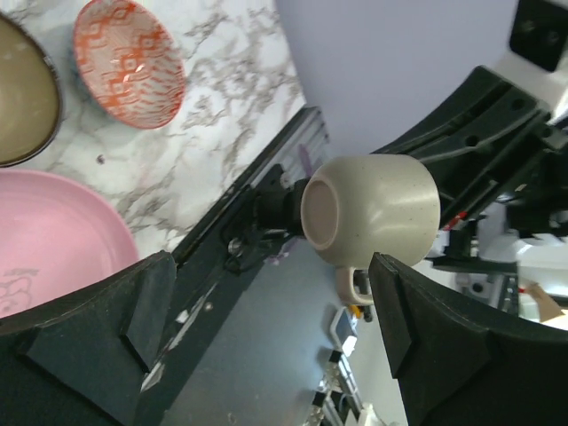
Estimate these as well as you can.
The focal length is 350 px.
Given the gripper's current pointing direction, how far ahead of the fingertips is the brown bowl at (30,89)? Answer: Looks like 6.6 in.
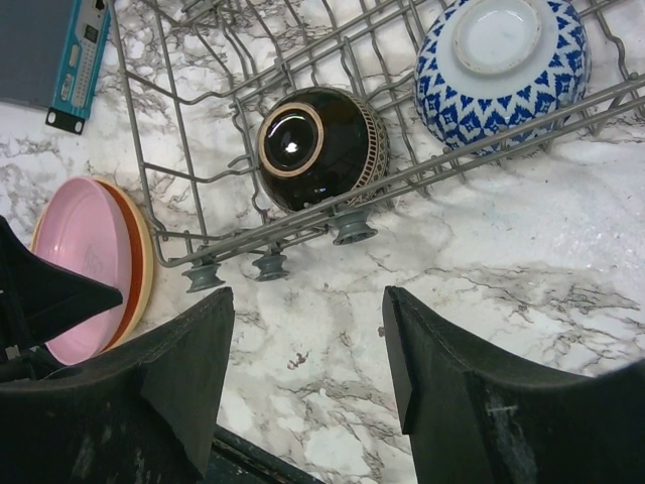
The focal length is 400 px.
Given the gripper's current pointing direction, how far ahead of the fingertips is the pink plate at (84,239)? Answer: Looks like 8.6 in.
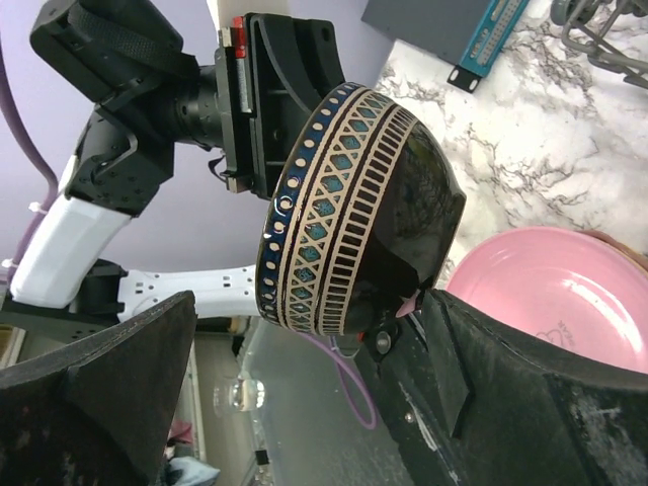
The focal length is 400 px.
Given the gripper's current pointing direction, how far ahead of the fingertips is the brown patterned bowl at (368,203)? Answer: Looks like 0.5 in.
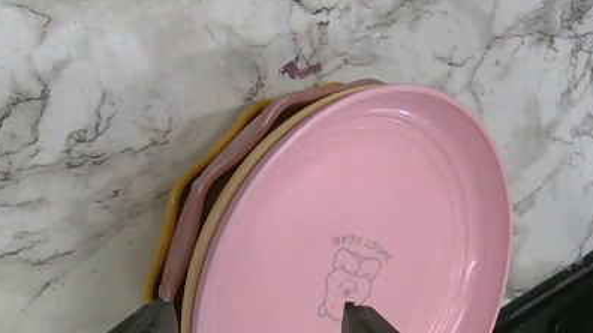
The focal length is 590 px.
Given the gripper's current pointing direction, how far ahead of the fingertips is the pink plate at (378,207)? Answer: Looks like 4.7 in.
